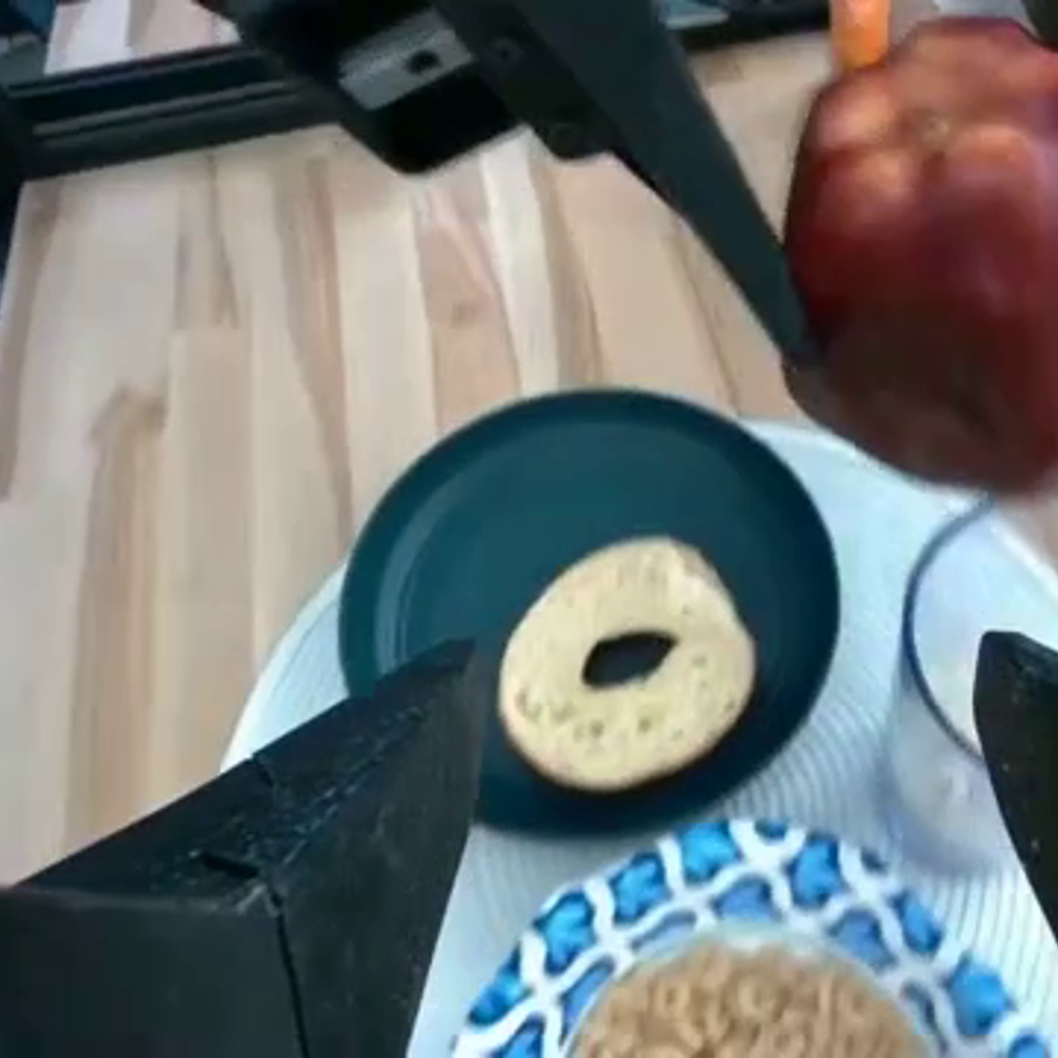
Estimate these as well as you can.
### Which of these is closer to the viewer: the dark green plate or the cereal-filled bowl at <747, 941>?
The cereal-filled bowl

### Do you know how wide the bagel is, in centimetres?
9.9 cm

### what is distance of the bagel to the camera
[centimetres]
35.3 cm

